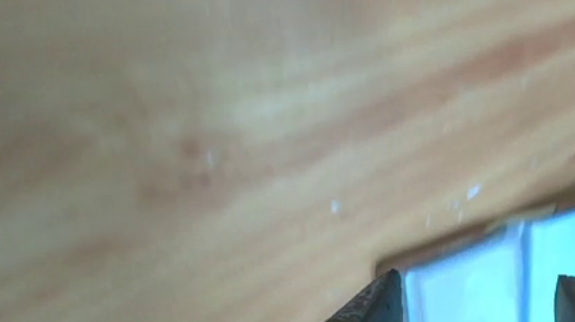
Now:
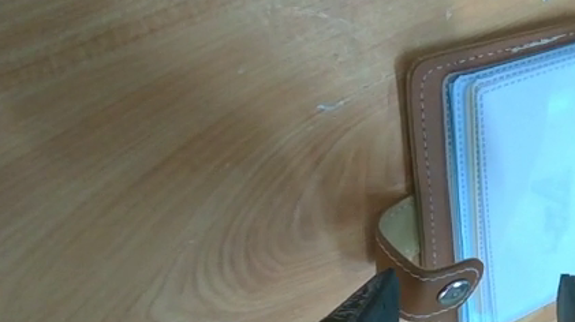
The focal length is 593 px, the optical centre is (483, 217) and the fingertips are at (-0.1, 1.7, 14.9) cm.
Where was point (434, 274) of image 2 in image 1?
out of view
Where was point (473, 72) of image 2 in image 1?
[417, 268]
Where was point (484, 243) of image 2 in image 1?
out of view
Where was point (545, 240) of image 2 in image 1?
out of view
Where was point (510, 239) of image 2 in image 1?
out of view
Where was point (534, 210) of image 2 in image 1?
out of view
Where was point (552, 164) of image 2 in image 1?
[471, 316]
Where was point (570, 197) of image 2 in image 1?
out of view
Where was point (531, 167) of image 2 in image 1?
[457, 319]
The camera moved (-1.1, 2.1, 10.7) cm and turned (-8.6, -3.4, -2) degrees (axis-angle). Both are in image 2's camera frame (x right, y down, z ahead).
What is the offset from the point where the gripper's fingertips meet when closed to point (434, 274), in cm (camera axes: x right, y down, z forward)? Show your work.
Match in image 1: out of view, so can't triangulate
Estimated depth ≈ 17.4 cm
Right of the camera = (x − centre x) × depth / focal length = (434 − 483) × 17.4 / 593 = -1.4 cm
Down from the camera = (y − centre y) × depth / focal length = (274 − 217) × 17.4 / 593 = 1.7 cm
Offset = (right, down, depth) − fingertips = (-1.4, 1.7, 17.4) − (-0.1, 1.7, 14.9) = (-1.3, 0.0, 2.5) cm
Is that point where the fingertips would close? no
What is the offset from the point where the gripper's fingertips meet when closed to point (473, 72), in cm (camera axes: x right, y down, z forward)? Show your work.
Match in image 1: (417, 268)
Lens distortion: small
Without the rotation = (417, 268) rotated by (8.6, 3.4, 2) degrees = (452, 177)
Disparity in y = 177 − 72 = 105 px
Pixels from centre = 177 − 217 = -40 px
Depth = (focal length × move down − pixels from centre × move ahead) / disparity = (593 × 2.1 − (-40) × 10.7) / 105 = (1245.3 − (-428)) / 105 = 1673.3 / 105 = 15.9 cm
Right of the camera = (x − centre x) × depth / focal length = (473 − 483) × 15.9 / 593 = -0.3 cm
Down from the camera = (y − centre y) × depth / focal length = (72 − 217) × 15.9 / 593 = -3.9 cm
Offset = (right, down, depth) − fingertips = (-0.3, -3.9, 15.9) − (-0.1, 1.7, 14.9) = (-0.2, -5.6, 1.0) cm
Is that point where the fingertips would close? no
